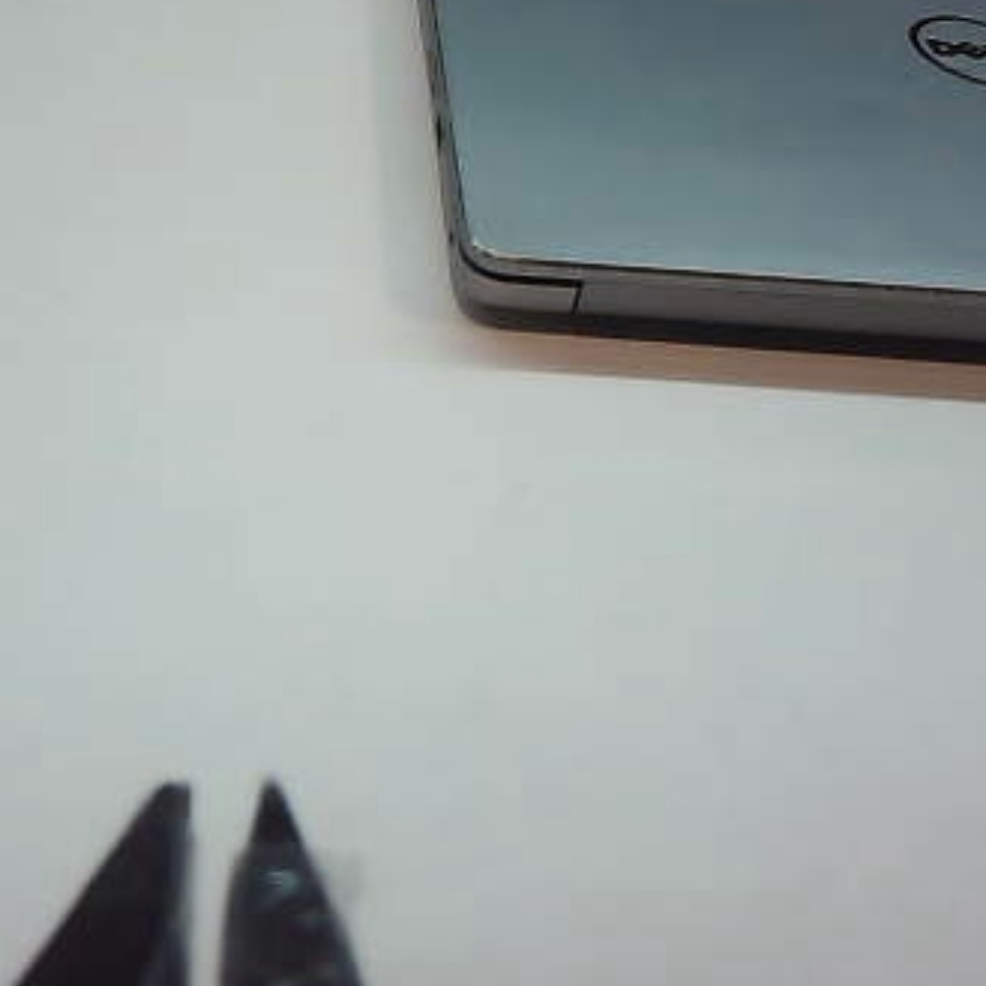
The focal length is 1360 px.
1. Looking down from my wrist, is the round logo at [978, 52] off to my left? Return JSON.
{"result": false}
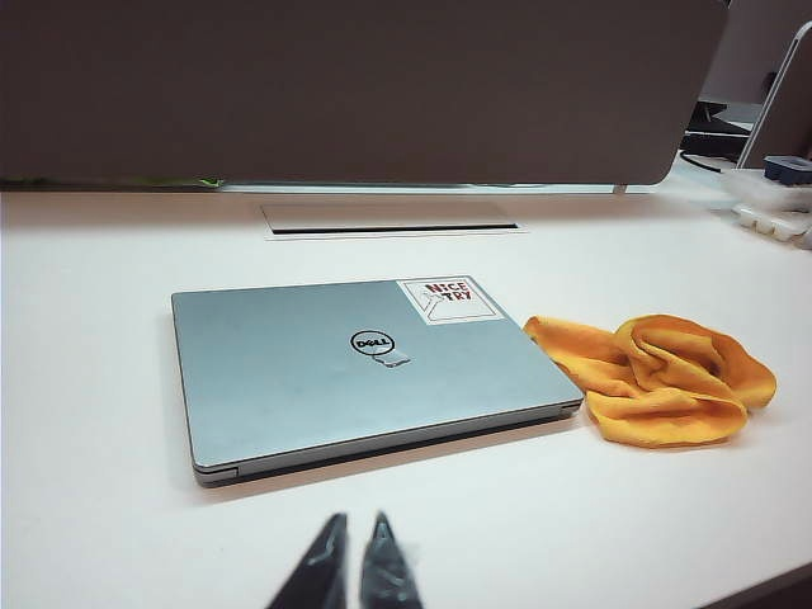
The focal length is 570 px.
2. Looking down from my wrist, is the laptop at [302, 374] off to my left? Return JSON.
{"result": true}
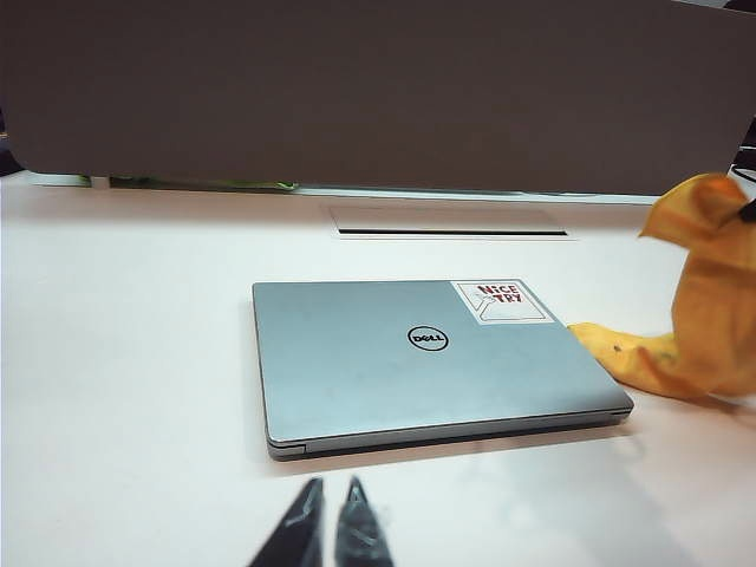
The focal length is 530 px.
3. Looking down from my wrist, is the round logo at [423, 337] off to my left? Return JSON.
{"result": false}
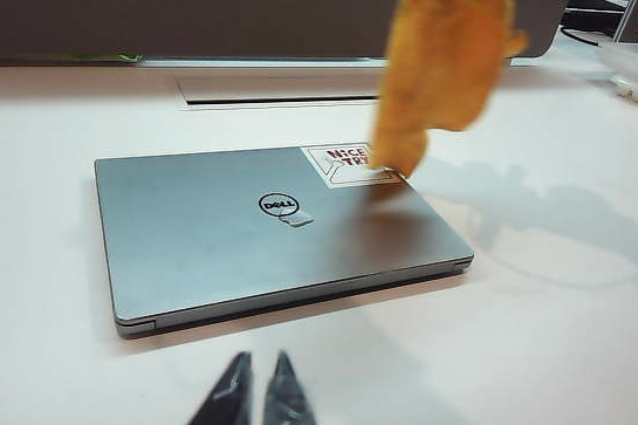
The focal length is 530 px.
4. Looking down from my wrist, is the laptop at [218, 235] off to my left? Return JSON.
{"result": true}
